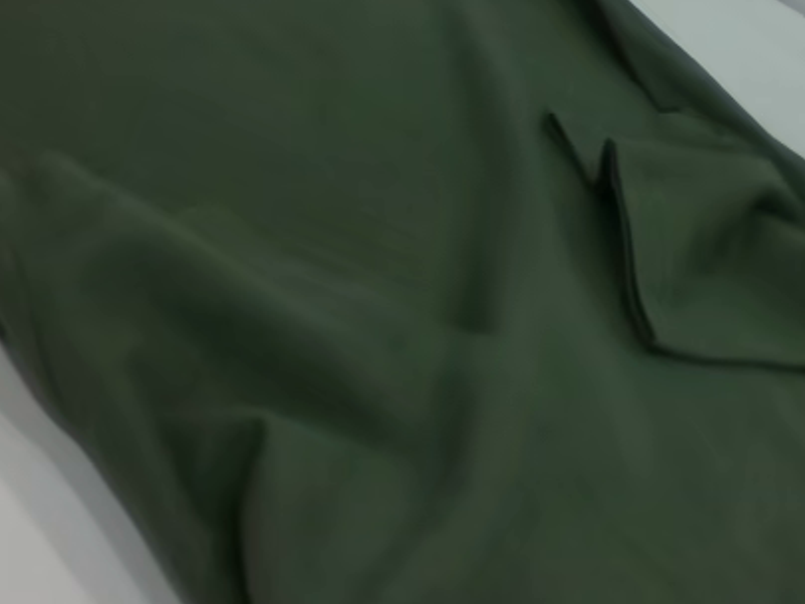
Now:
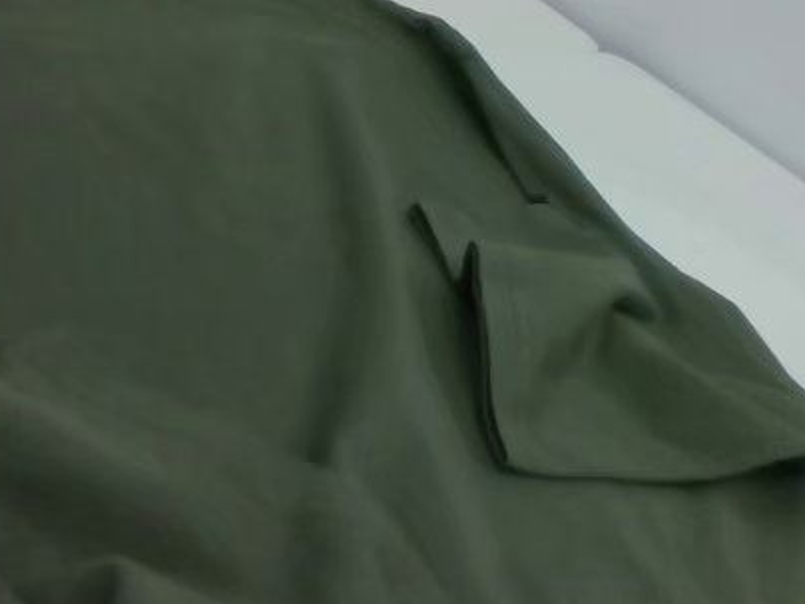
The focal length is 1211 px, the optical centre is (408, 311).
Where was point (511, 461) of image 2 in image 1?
[659, 341]
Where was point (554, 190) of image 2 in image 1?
[688, 100]
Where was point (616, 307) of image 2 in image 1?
[759, 207]
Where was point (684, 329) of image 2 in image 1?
out of view
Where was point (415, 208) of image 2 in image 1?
[548, 116]
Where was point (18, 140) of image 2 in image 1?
[160, 52]
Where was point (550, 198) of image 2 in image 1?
[684, 107]
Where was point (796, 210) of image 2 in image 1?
out of view
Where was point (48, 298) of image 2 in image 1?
[197, 186]
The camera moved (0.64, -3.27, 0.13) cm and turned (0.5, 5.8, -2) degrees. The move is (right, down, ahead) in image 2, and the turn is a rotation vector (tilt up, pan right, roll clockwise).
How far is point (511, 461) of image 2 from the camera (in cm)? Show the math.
In image 1: (659, 341)
Lens distortion: small
Corrected for the turn = (659, 341) rotated by (-0.5, -5.8, 2) degrees = (532, 358)
Disparity in y = 358 - 461 = -103 px
Pixels from centre = 358 - 311 = 47 px
Depth = (focal length * move down - pixels from centre * move ahead) / disparity = (1211 * (-3.27) - 47 * 0.13) / (-103) = (-3959.97 - 6.11) / (-103) = -3966.08 / (-103) = 38.5 cm
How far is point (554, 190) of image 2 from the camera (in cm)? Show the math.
In image 1: (688, 100)
Lens distortion: small
Corrected for the turn = (688, 100) rotated by (-0.5, -5.8, 2) degrees = (568, 122)
Disparity in y = 122 - 190 = -68 px
Pixels from centre = 122 - 311 = -189 px
Depth = (focal length * move down - pixels from centre * move ahead) / disparity = (1211 * (-3.27) - (-189) * 0.13) / (-68) = (-3959.97 - (-24.57)) / (-68) = -3935.4 / (-68) = 57.9 cm
